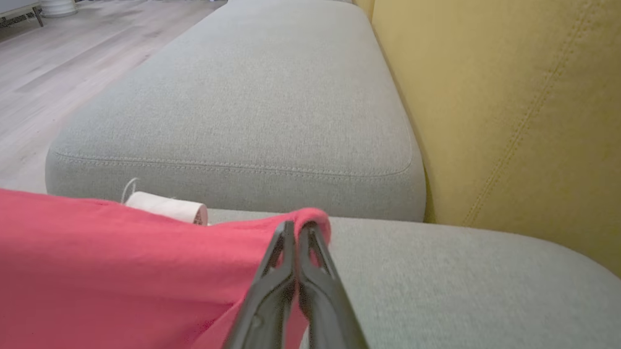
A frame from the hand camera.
Prompt: Can you estimate how far the surface at (339, 201) is from the surface at (525, 217)? Tell me briefly.
Response: Looks like 21.2 centimeters.

Prompt: Figure out whether the surface at (179, 13) or the surface at (579, 125) is nearer the camera. Answer in a sentence.
Response: The surface at (579, 125) is closer to the camera.

Prompt: What's the camera depth reading for the surface at (13, 180)? Tell me briefly.
Response: Approximately 83.9 centimeters.

Prompt: The surface at (468, 136) is how far from the camera? Answer in a sentence.
Response: I'd say 37.4 centimeters.

Prompt: how far between the surface at (520, 185) and the surface at (179, 13)
Answer in a sentence.
Response: The distance is about 294.9 centimeters.

Prompt: In this picture, how far from the camera is the surface at (525, 217)? Tell me briefly.
Response: About 35.2 centimeters from the camera.

Prompt: Let me know the depth of the surface at (339, 201). Tell me briefly.
Response: About 38.4 centimeters.

